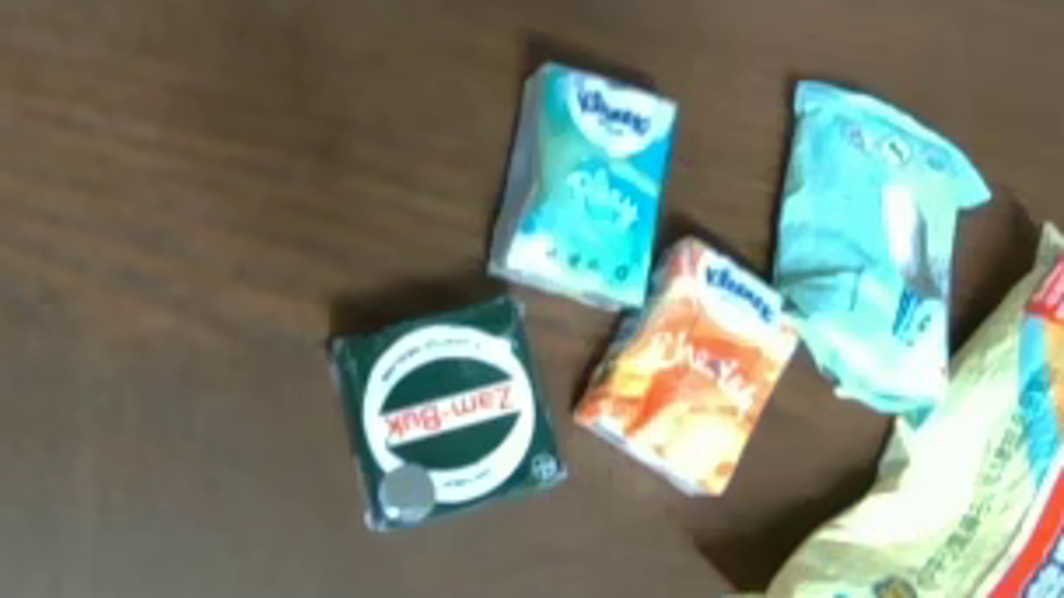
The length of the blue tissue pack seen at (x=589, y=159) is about 7.6 centimeters.
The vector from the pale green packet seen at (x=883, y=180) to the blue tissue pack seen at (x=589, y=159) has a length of 11.1 centimeters.
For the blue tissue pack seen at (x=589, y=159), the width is 5.2 centimeters.
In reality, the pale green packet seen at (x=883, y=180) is 6.3 centimeters wide.
